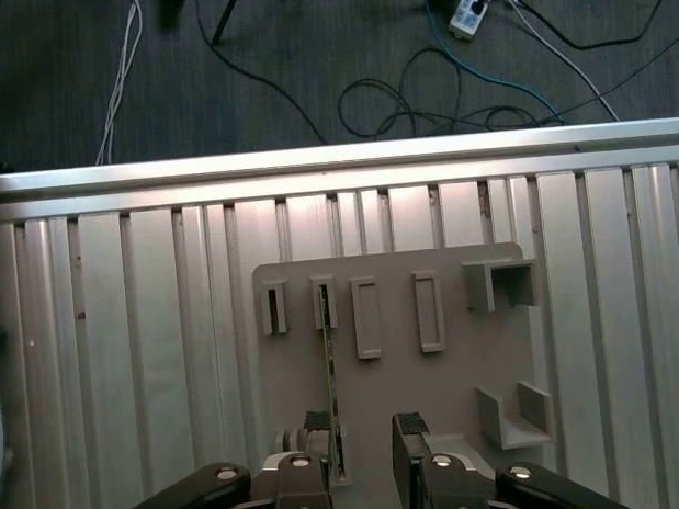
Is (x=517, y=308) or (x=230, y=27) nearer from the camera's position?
(x=517, y=308)

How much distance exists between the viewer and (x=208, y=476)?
0.336 ft

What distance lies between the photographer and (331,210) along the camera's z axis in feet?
1.125

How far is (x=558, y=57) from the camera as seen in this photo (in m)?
1.245

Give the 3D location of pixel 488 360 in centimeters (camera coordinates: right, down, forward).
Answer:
(11.3, 8.1, 32.9)

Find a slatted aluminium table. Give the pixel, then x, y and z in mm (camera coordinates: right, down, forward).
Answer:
[127,325], at (-161, 54, 326)

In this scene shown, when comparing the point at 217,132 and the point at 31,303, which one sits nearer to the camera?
the point at 31,303

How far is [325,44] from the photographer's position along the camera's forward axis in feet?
3.963

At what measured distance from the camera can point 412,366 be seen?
0.326 metres

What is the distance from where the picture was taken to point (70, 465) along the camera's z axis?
0.317 meters

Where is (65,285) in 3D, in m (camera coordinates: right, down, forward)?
(-0.209, 0.024, 0.326)

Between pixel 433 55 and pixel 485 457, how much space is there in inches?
45.44

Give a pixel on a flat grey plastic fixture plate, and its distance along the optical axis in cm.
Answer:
(446, 379), 32.7 cm

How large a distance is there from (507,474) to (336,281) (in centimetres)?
22.7

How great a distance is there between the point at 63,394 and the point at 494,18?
136.2 centimetres

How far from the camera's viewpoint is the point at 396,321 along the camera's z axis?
327 mm

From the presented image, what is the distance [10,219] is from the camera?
325 millimetres

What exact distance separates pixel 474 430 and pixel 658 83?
139.0 cm

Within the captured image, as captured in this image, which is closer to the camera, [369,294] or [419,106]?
[369,294]
